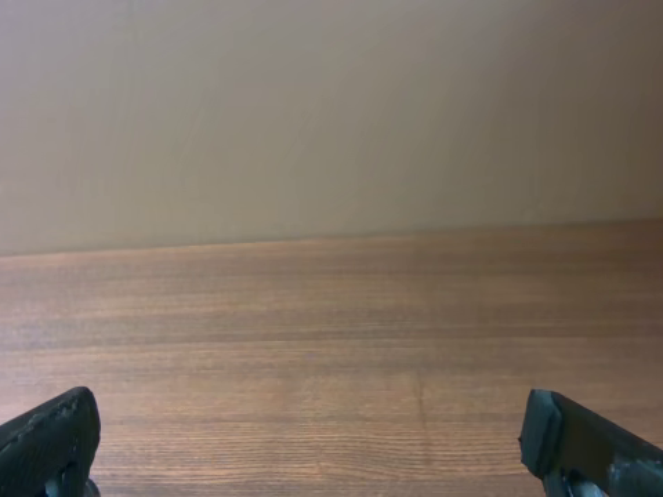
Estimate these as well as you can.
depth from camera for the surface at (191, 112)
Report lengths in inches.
About 22.1 inches
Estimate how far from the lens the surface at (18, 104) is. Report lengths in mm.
About 552 millimeters
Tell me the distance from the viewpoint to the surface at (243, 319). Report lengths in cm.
About 46.2 centimeters
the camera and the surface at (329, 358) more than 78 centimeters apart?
Nope
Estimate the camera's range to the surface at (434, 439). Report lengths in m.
About 0.315 meters
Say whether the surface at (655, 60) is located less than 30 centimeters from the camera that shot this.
Nope
